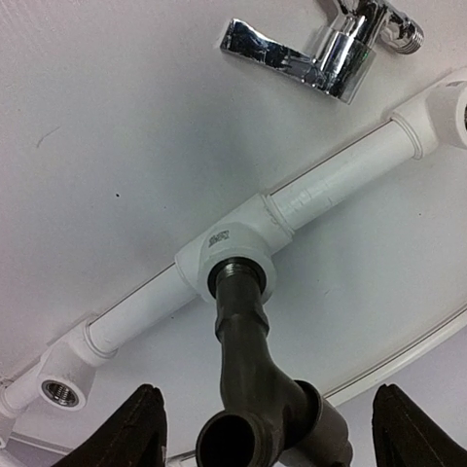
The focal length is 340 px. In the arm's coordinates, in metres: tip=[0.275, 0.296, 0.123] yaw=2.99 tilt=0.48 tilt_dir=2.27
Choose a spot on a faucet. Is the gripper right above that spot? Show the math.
Faucet: pixel (335, 67)
Spot straight below the gripper: (284, 401)
Gap right in the picture ~ 0.069 m
Gap up in the picture ~ 0.059 m
Picture right, in the arm's axes = (cos(yaw), sin(yaw)) = (cos(2.99), sin(2.99)) = (-0.989, 0.151)
Picture up, in the arm's axes = (-sin(yaw), cos(yaw)) = (-0.151, -0.989)
Move = gap right * picture right + gap up * picture up = 0.069 * (-0.989, 0.151) + 0.059 * (-0.151, -0.989) = (-0.077, -0.048) m
Goal = tip + move = (0.275, 0.296) + (-0.077, -0.048) = (0.198, 0.248) m
Distance to move = sqrt((-0.077)**2 + (-0.048)**2) = 0.091 m
Lined up (within 0.02 m)? 0.091 >= 0.02, so no
